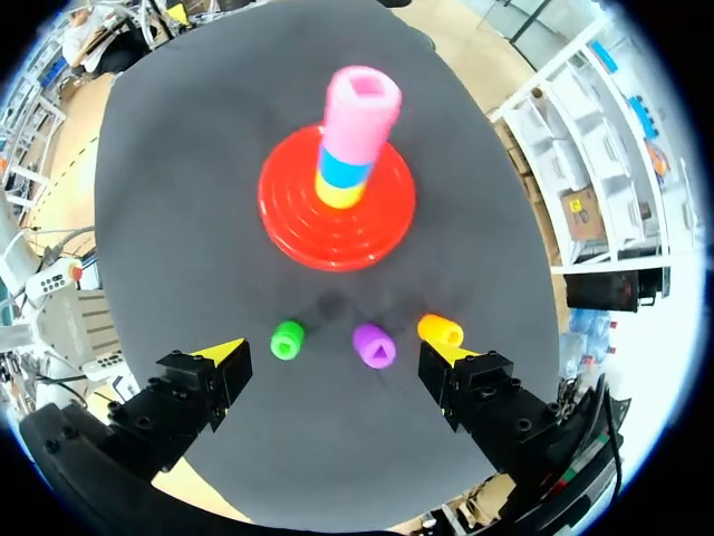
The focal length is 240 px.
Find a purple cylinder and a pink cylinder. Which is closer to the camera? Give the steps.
Purple cylinder: pixel (375, 346), depth ≈ 19.7 cm
Pink cylinder: pixel (363, 105), depth ≈ 9.6 cm
Depths: 9.6 < 19.7
Closer: pink cylinder
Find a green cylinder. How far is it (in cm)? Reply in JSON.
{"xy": [286, 341], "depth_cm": 18.9}
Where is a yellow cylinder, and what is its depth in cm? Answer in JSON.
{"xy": [432, 328], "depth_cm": 23.2}
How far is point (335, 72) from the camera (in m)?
0.27
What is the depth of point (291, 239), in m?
0.23
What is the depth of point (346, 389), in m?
0.24
